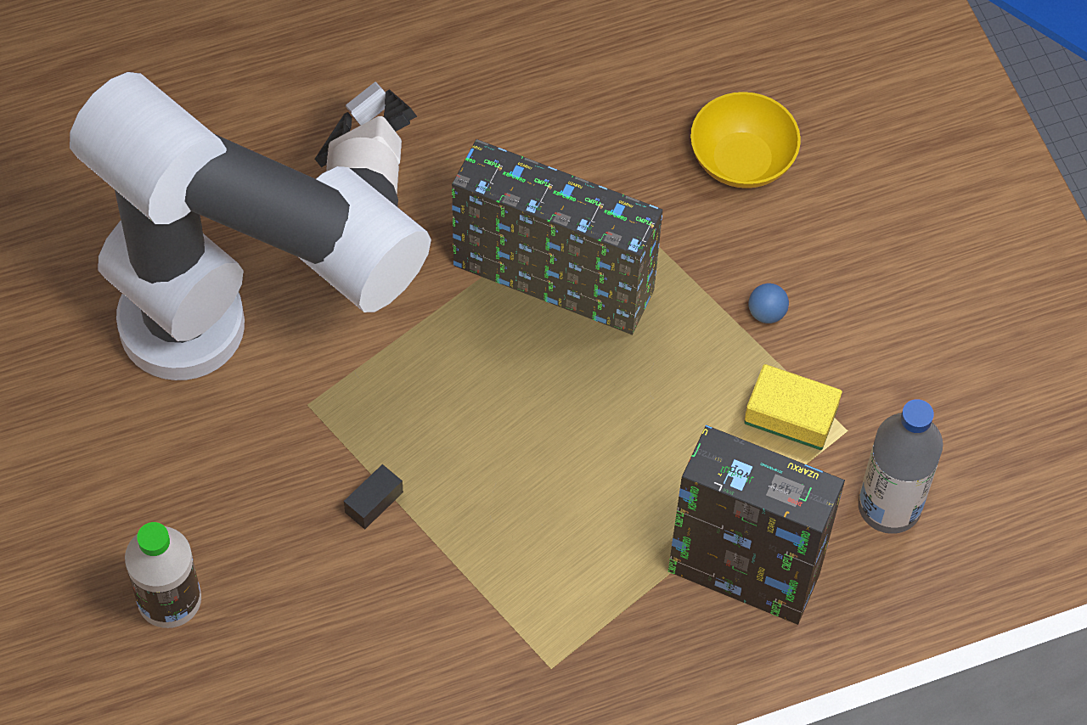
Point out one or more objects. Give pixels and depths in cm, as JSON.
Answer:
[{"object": "bowl", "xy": [745, 139], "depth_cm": 293.6}, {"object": "bottle", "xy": [163, 576], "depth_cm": 255.4}]

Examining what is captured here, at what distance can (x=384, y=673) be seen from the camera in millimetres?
2630

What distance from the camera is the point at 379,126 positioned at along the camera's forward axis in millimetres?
2725

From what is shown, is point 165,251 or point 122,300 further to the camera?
point 122,300

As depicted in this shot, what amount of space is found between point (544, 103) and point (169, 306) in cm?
53.5

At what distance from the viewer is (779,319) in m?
2.809

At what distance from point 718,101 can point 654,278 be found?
0.235m

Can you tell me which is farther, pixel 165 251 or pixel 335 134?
pixel 335 134

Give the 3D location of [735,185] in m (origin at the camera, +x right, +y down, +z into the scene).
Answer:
(0.208, -0.192, 2.871)

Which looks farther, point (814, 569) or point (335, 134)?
point (335, 134)

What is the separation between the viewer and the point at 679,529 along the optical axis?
2592 millimetres

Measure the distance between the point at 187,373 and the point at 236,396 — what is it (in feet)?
0.185

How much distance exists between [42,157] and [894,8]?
97.5 centimetres

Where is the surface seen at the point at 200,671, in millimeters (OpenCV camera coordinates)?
(-339, 306, 2628)

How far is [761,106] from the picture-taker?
9.600ft

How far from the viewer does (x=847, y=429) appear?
2769 millimetres

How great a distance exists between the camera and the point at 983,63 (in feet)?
9.828

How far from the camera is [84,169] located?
2907 mm
